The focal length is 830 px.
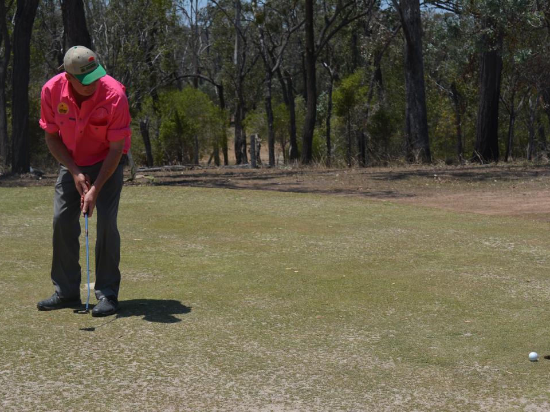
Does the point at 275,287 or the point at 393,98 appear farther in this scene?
the point at 393,98

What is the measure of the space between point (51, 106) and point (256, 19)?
3710 centimetres

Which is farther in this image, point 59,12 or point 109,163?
point 59,12

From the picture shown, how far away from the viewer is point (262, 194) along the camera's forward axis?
15772 millimetres

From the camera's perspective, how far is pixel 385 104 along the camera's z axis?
38.0m

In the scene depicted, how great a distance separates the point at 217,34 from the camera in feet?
181

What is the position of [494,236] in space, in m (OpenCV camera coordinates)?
(2.72, 0.38, 10.24)

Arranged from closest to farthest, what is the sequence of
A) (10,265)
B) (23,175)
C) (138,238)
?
(10,265), (138,238), (23,175)

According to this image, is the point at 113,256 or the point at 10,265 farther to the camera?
the point at 10,265

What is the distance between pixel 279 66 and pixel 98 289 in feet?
146

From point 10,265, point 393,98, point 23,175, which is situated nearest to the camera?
point 10,265

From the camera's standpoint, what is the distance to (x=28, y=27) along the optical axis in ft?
75.6

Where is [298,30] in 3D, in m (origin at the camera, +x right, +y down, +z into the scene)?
(1.44, -10.64, 49.91)

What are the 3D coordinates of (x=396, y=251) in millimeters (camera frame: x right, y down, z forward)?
(1358, 508, 9225)

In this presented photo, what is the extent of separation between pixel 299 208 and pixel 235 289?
6483 millimetres

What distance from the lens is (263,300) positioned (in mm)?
6714

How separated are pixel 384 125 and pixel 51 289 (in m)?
31.5

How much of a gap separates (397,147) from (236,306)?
3121cm

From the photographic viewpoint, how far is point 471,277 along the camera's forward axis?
770 centimetres

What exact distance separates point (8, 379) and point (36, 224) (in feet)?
22.4

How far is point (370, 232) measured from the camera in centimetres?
1066

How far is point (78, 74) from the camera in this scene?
226 inches

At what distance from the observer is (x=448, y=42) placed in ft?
105
